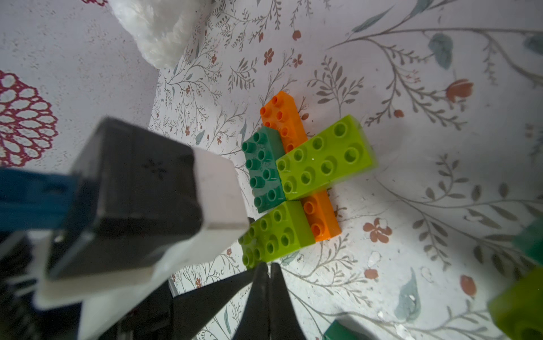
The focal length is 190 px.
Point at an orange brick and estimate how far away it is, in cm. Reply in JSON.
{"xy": [317, 204], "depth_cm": 14.2}
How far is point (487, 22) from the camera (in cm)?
10.6
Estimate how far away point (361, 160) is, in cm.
11.2
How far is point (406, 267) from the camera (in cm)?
12.3
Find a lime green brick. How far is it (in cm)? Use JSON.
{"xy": [336, 155], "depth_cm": 12.1}
